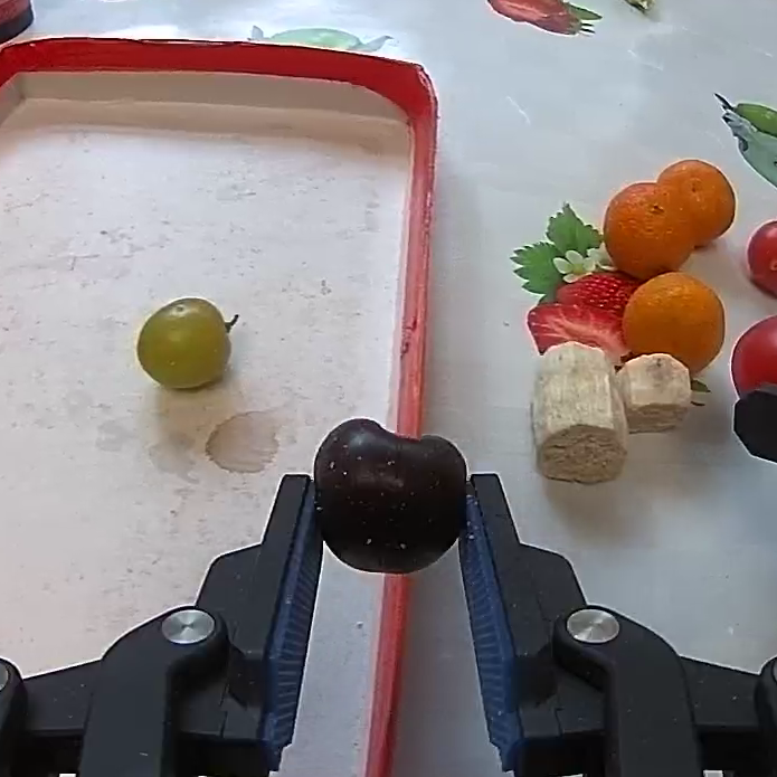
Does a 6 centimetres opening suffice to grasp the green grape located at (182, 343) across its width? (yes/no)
Yes
